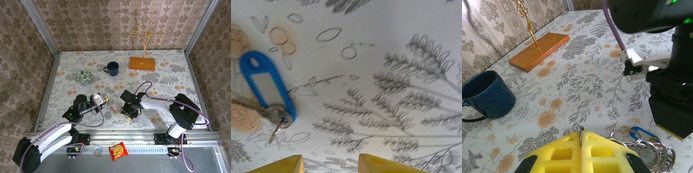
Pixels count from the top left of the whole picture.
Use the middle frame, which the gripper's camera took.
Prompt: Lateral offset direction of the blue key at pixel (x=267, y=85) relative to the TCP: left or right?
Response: left

